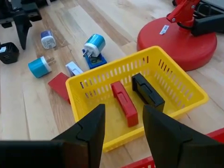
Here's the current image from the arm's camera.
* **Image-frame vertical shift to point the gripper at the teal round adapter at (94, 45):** Up
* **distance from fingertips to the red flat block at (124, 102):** 10 centimetres
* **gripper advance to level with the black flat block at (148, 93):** 10 centimetres
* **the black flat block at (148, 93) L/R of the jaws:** Right
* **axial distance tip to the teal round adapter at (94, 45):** 20 centimetres
